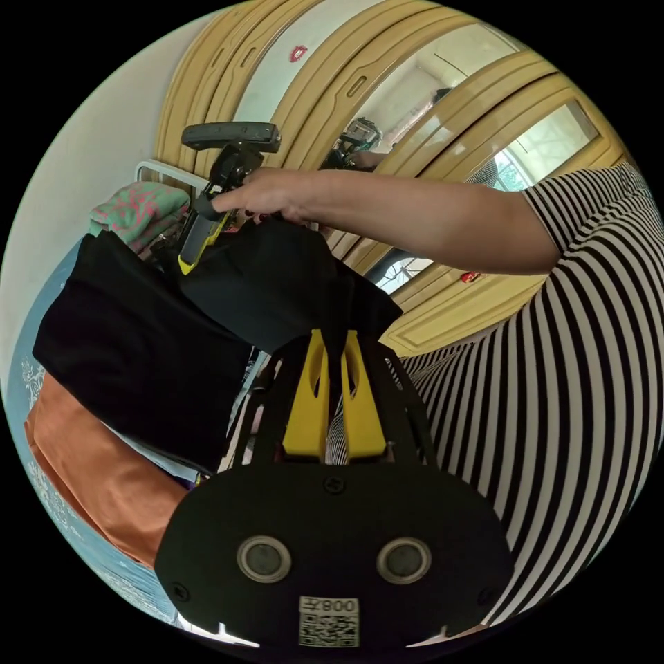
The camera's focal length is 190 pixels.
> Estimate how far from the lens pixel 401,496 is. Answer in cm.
4.3 centimeters.
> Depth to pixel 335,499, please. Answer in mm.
43 millimeters.
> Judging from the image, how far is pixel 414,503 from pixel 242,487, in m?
0.050 meters.
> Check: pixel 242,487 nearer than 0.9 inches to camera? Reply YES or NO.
NO.
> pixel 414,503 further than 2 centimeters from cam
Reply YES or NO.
YES.
